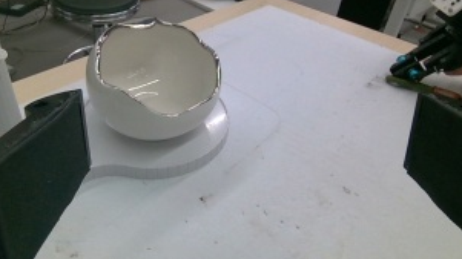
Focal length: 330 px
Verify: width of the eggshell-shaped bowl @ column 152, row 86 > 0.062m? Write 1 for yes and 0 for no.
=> 1
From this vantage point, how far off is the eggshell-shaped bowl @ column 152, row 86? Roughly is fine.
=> Around 37cm.
